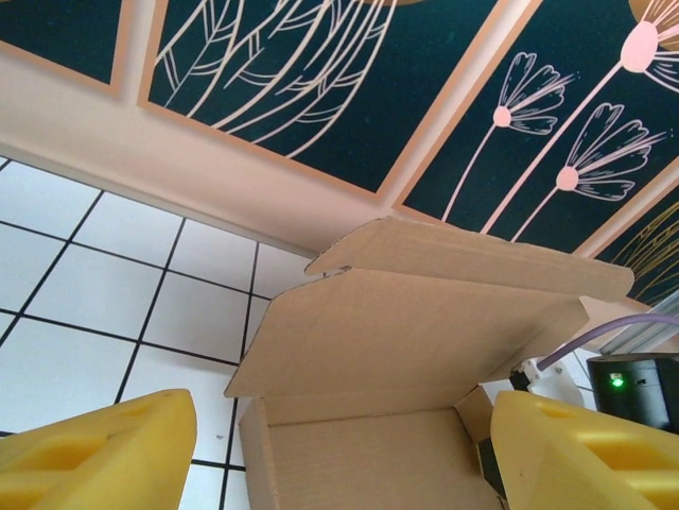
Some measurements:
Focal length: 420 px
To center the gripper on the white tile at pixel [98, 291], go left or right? Left
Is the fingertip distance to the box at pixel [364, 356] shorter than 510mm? Yep
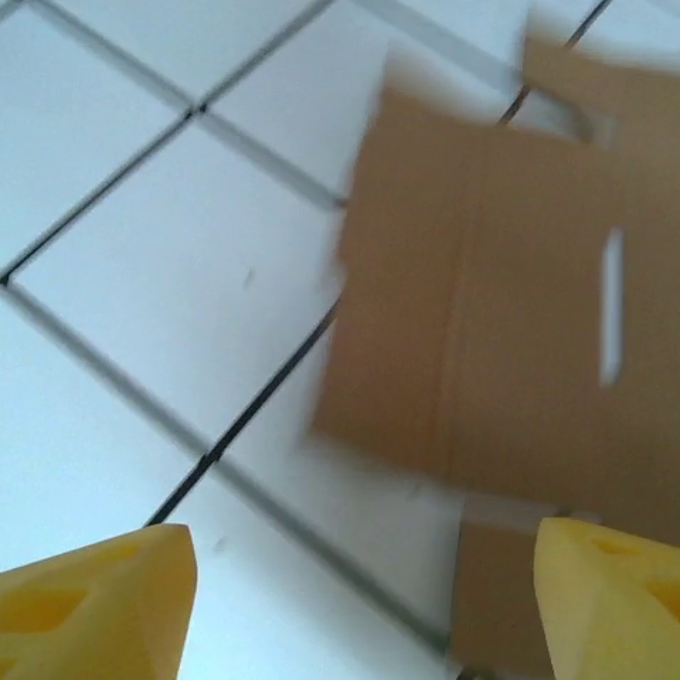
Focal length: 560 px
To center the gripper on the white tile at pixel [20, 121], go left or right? Left
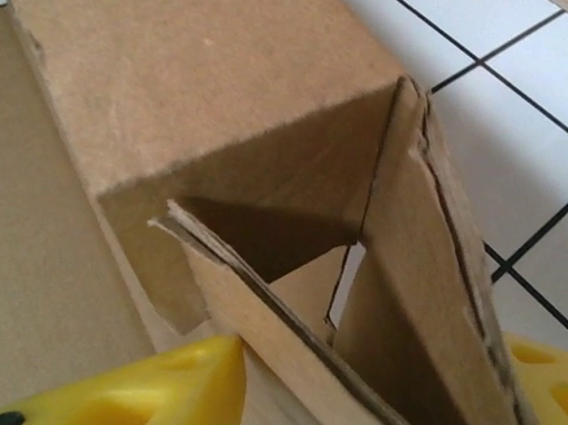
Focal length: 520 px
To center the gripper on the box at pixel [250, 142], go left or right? Left
